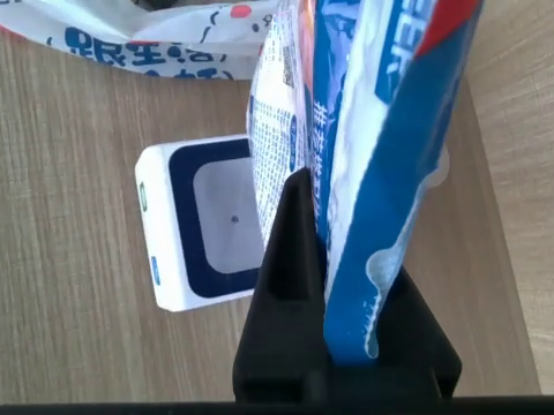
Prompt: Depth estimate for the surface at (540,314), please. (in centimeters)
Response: about 31 centimetres

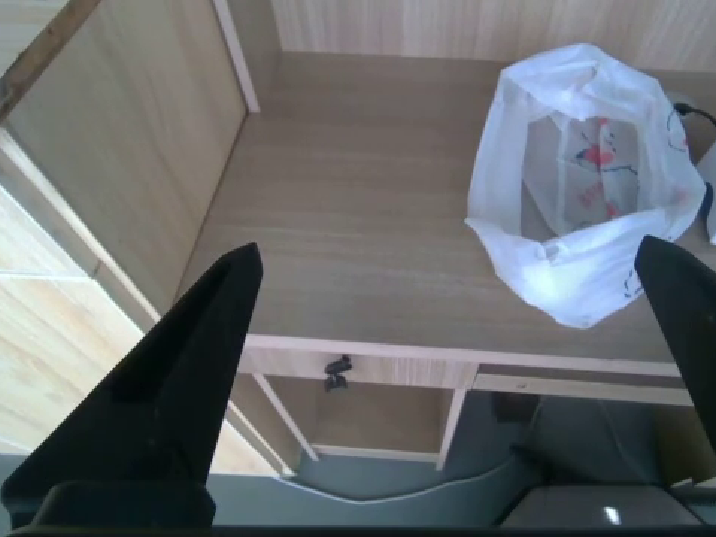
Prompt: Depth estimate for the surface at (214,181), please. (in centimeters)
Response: about 58 centimetres

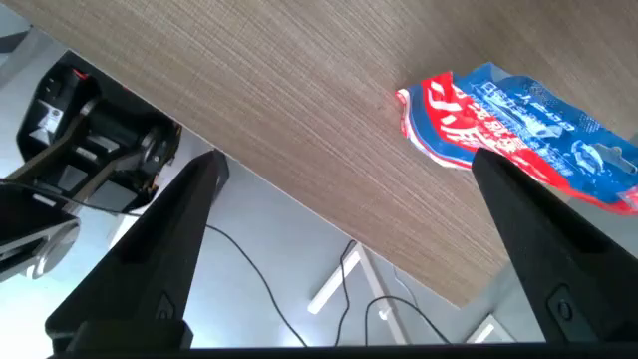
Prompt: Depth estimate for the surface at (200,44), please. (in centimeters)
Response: about 26 centimetres

